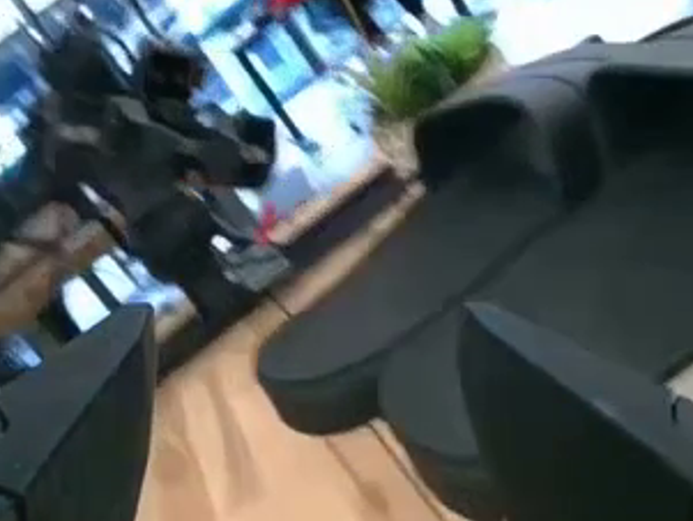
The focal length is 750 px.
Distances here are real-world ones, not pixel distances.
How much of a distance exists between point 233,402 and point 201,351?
0.137m

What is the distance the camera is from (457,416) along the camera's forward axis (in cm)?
20.8

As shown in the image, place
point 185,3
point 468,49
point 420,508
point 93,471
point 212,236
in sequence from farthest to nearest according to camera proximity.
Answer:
point 185,3
point 212,236
point 468,49
point 420,508
point 93,471

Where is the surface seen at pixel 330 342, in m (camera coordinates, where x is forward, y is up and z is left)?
(0.275, -0.029, 0.007)

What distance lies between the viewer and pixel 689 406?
0.081 m

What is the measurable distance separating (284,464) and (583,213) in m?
0.350

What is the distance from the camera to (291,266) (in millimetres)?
838

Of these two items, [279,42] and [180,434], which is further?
[279,42]

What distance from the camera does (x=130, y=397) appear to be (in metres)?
0.084

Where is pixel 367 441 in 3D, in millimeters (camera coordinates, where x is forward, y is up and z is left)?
(511, -119, -12)

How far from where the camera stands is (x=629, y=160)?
0.256m

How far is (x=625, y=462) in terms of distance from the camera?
74 millimetres

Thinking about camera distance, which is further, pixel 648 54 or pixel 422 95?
pixel 422 95

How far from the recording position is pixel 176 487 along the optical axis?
0.597 meters

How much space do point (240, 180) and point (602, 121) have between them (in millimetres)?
388

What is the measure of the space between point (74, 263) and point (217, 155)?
131.8 cm

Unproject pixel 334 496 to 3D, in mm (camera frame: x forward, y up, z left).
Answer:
(484, -148, 9)

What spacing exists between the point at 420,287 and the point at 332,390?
0.048m

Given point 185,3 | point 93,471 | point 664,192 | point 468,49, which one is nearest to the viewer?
point 93,471

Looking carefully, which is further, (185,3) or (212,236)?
(185,3)

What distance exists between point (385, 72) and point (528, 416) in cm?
59.5

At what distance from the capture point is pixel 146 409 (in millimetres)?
94

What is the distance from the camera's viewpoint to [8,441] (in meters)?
0.063
